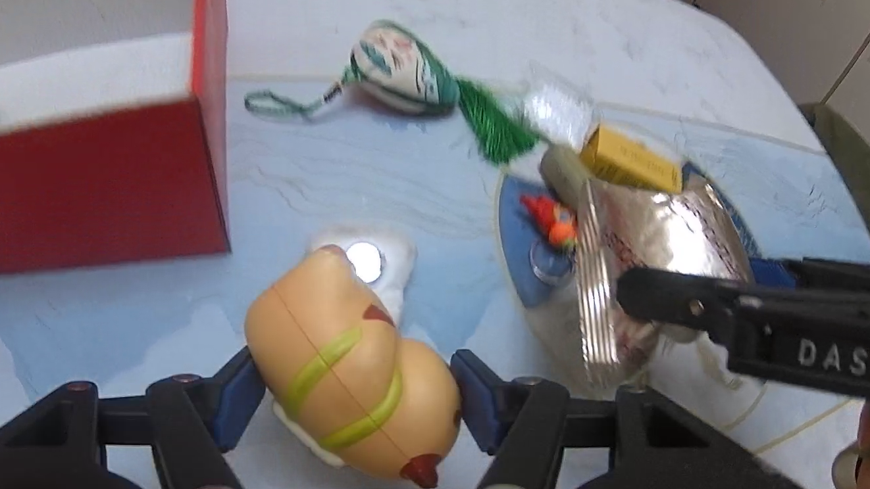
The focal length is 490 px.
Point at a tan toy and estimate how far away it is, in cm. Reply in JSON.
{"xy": [373, 395], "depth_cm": 11.9}
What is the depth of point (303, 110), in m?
0.301
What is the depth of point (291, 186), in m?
0.273
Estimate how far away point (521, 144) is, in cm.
30.9
